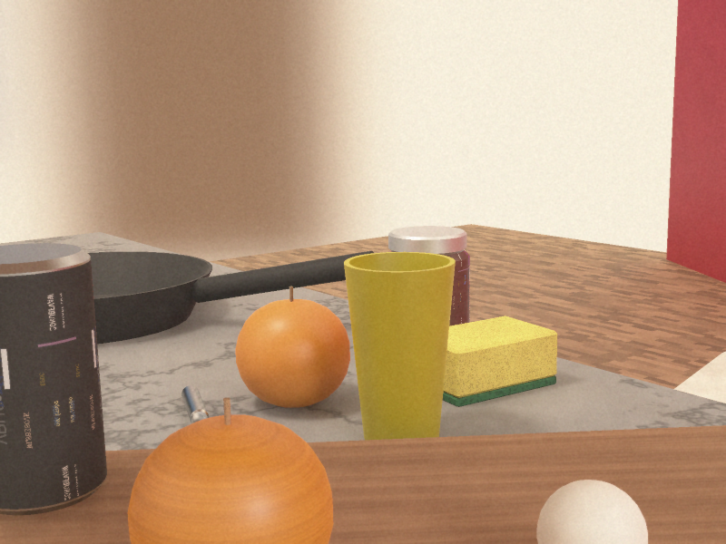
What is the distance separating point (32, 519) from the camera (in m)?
0.44

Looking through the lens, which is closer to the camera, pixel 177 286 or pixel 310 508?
pixel 310 508

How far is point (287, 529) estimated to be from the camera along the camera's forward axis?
0.33m

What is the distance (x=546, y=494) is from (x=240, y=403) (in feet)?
0.85

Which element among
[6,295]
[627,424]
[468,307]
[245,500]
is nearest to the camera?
[245,500]

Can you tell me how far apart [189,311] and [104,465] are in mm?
411

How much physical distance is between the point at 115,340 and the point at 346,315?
0.707 feet

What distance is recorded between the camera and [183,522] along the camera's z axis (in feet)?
1.07

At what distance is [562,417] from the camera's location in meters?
0.61

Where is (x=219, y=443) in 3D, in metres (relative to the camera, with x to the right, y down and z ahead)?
(-0.053, 0.063, 0.342)

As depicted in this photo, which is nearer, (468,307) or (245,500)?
(245,500)

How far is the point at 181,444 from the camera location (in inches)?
13.64

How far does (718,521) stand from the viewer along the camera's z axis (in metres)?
0.43

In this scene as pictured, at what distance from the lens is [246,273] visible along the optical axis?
2.737 feet

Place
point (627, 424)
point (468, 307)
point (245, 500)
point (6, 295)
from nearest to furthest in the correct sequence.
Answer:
point (245, 500), point (6, 295), point (627, 424), point (468, 307)

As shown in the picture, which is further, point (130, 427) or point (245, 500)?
point (130, 427)

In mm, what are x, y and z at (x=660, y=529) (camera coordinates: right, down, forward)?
(133, 116, 419)

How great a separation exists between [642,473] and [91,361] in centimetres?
28.3

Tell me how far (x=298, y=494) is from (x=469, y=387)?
0.31 m

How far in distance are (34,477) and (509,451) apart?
24.6cm

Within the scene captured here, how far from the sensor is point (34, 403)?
17.07 inches

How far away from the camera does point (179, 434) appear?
1.166 feet

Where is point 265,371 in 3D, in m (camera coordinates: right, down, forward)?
(-0.063, 0.064, 0.606)
